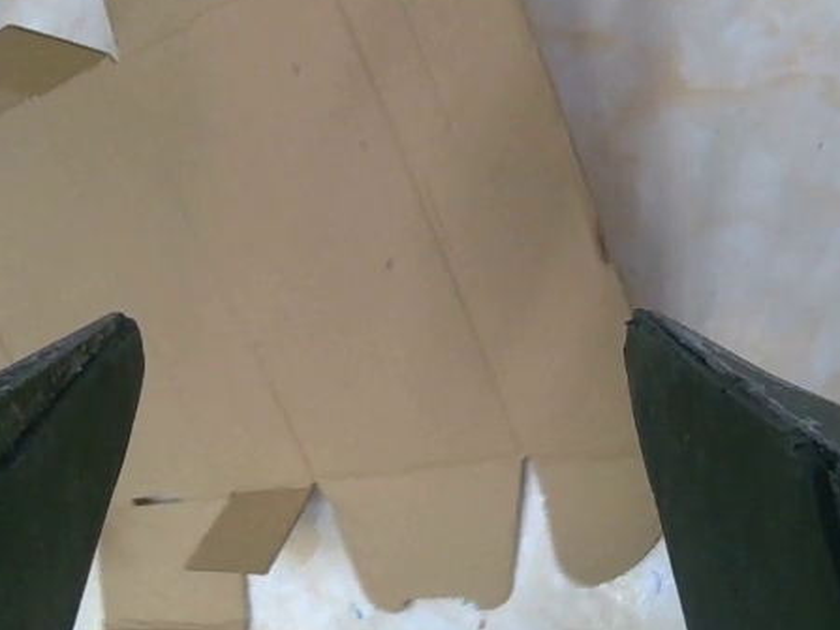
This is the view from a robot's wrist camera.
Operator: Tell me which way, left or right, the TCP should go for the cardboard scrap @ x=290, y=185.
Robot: Pretty sure it's left.
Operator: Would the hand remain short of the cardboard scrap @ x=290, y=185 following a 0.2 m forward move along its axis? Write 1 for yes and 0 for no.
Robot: 0
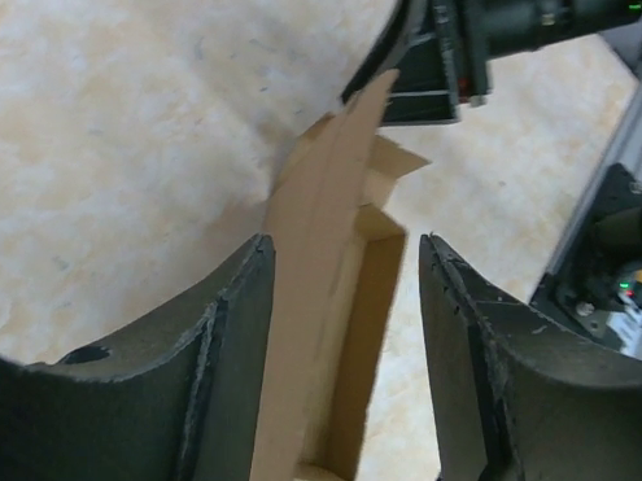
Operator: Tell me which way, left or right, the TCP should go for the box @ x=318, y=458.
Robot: Pretty sure it's left.
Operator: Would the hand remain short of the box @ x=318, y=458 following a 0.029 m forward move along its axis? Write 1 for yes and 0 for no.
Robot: 0
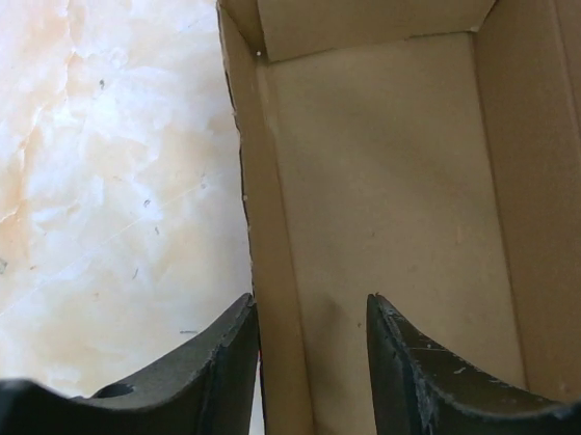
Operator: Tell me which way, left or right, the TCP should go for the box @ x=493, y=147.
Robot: Pretty sure it's right.
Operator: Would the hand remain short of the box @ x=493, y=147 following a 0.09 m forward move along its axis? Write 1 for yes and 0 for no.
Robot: 0
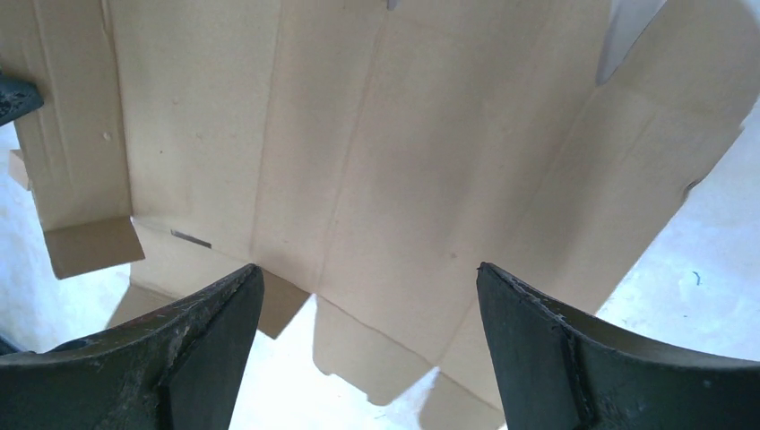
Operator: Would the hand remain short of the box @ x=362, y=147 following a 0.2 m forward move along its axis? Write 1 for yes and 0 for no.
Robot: 0
